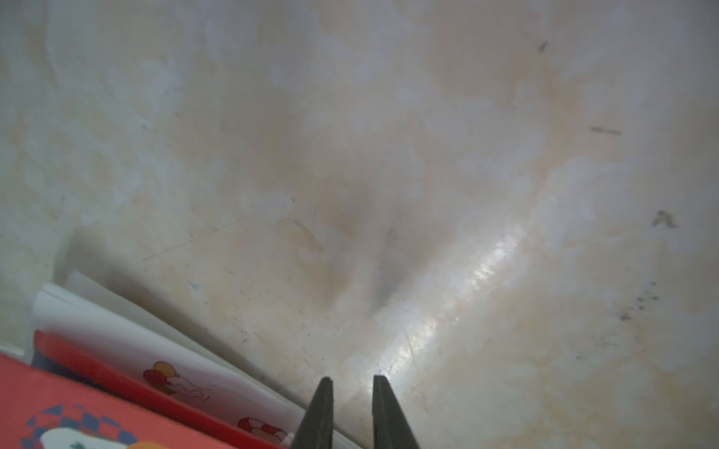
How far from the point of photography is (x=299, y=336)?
12.2 centimetres

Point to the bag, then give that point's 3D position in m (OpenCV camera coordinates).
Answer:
[77,409], at (-0.116, 0.066, 0.104)

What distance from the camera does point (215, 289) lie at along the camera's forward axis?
12.1 centimetres

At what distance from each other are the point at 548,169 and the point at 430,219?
1.67 inches

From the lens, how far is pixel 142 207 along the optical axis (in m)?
0.11

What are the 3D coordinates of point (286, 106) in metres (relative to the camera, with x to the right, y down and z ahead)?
(-0.026, -0.046, 0.093)

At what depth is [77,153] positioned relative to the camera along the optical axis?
11.0 centimetres

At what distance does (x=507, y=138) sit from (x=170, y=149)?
130 mm

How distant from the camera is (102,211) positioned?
11.7 cm

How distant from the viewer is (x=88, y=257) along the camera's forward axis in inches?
4.93

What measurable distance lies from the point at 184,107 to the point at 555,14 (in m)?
0.13

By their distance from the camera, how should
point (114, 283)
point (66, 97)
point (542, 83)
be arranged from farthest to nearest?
point (114, 283)
point (66, 97)
point (542, 83)

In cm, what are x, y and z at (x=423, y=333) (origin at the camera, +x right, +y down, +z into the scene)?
(3.0, 3.9, 11.2)

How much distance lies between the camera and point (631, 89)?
0.255 ft

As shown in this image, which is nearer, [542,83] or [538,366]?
[542,83]

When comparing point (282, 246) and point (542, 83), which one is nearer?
point (542, 83)

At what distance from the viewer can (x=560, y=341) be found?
0.10 m

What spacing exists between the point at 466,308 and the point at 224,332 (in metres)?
0.12
